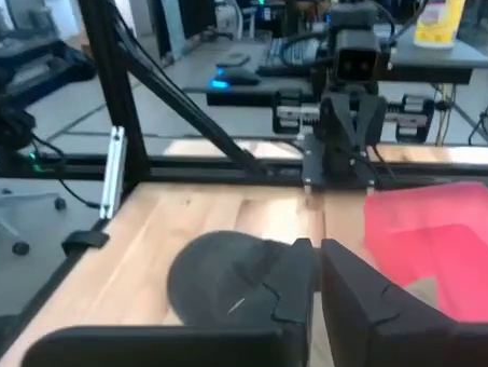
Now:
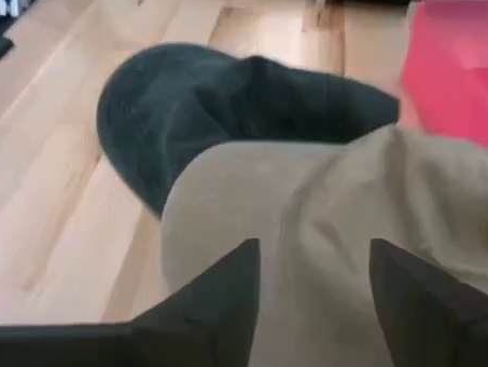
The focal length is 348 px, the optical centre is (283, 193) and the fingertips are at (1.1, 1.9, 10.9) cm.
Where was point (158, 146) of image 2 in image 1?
[210, 302]
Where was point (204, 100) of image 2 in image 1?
[238, 271]
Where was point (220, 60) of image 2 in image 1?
[245, 243]
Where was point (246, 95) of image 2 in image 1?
[263, 264]
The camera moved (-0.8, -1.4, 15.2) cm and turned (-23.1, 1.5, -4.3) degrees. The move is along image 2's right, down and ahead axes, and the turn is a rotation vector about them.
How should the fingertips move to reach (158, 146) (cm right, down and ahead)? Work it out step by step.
Same point in image 1: (210, 302)
Lens distortion: small
Corrected for the turn = (210, 302) rotated by (23.1, -1.5, 4.3) degrees = (201, 153)
Disparity in x = 201 - 158 = 43 px
Pixels from centre = 201 - 283 = -82 px
Depth = (focal length × move right - pixels from centre × move ahead) / disparity = (348 × (-0.8) - (-82) × 15.2) / 43 = (-278.4 - (-1246.4)) / 43 = 968 / 43 = 22.5 cm
Right of the camera = (x - centre x) × depth / focal length = (158 - 283) × 22.5 / 348 = -8.1 cm
Down from the camera = (y - centre y) × depth / focal length = (146 - 193) × 22.5 / 348 = -3.0 cm
Offset = (right, down, depth) - fingertips = (-8.1, -3.0, 22.5) - (1.1, 1.9, 10.9) = (-9.2, -4.9, 11.6) cm
Would the fingertips close on that exact spot? no
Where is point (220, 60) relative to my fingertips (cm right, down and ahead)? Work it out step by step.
Same point in image 1: (245, 243)
Lens distortion: small
Corrected for the turn = (245, 243) rotated by (23.1, -1.5, 4.3) degrees = (236, 97)
Disparity in y = 97 - 60 = 37 px
Pixels from centre = 97 - 193 = -96 px
Depth = (focal length × move down - pixels from centre × move ahead) / disparity = (348 × (-1.4) - (-96) × 15.2) / 37 = (-487.2 - (-1459.2)) / 37 = 972 / 37 = 26.3 cm
Right of the camera = (x - centre x) × depth / focal length = (220 - 283) × 26.3 / 348 = -4.8 cm
Down from the camera = (y - centre y) × depth / focal length = (60 - 193) × 26.3 / 348 = -10.1 cm
Offset = (right, down, depth) - fingertips = (-4.8, -10.1, 26.3) - (1.1, 1.9, 10.9) = (-5.9, -12.0, 15.4) cm
Would the fingertips close on that exact spot? no
